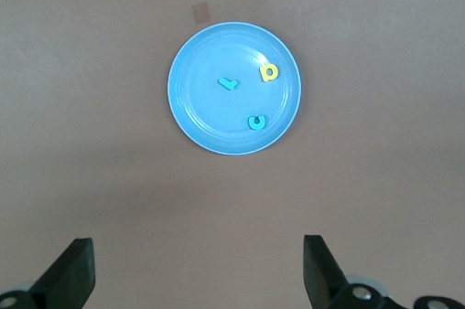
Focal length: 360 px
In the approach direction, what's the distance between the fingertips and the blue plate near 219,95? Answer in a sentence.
The axial distance from the jaws to the blue plate near 219,95 is 38.7 cm.
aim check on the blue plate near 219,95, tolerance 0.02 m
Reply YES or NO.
NO.
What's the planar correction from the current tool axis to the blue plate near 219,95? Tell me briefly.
Move the gripper 0.3 cm right and 5.2 cm up.
